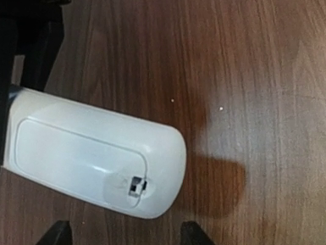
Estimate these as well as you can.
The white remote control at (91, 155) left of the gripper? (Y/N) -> Y.
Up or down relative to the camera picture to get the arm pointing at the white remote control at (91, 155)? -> That's a move up.
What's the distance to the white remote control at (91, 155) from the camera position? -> Around 11.6 cm.
